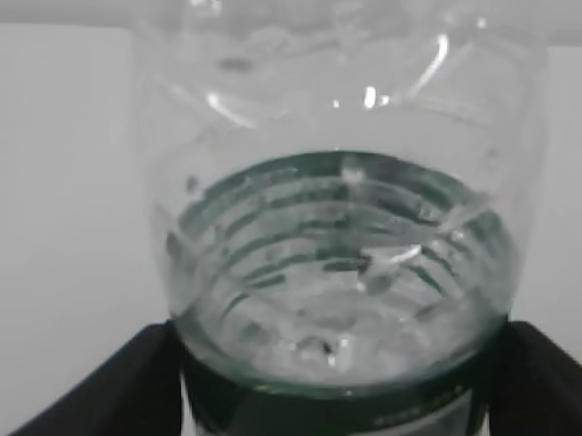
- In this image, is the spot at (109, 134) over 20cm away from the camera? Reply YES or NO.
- YES
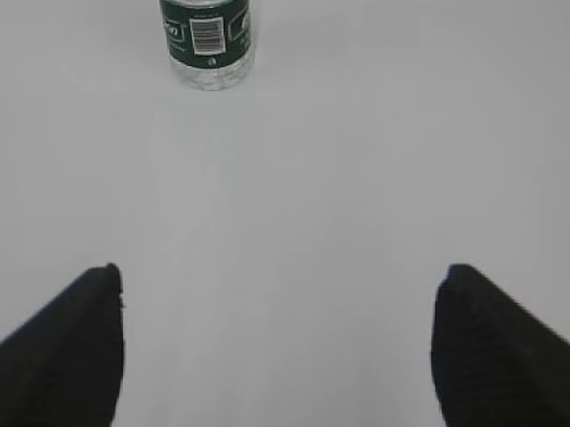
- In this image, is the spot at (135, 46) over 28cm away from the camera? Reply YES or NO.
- YES
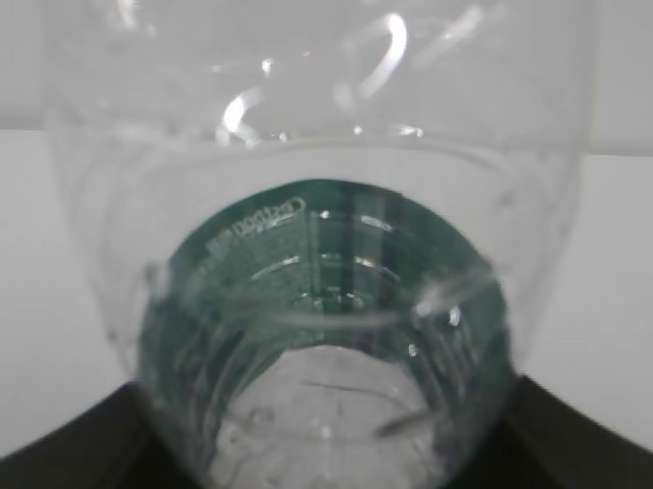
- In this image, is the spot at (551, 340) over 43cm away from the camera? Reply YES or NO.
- NO
